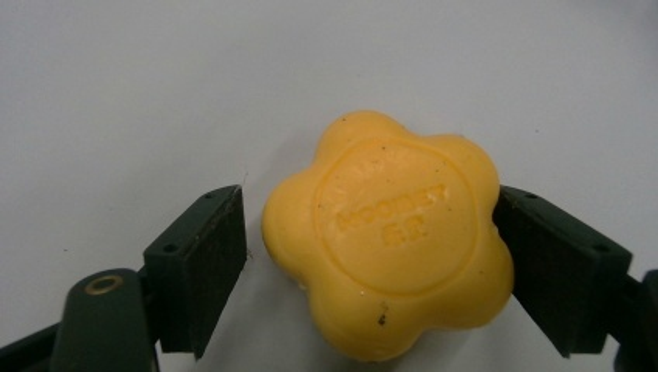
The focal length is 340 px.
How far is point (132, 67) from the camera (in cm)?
13.6
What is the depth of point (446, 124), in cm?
12.9
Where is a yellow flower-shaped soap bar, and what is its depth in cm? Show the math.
Location: (380, 233)
Opposite edges: (281, 268), (498, 189)
Apparent span = √((498 − 281)² + (268 − 189)²) = 231 px
True span ≈ 5.8 cm
Depth = focal length × true span ÷ apparent span = 340 × 5.8 ÷ 231 = 8.5 cm
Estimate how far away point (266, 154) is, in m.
0.123
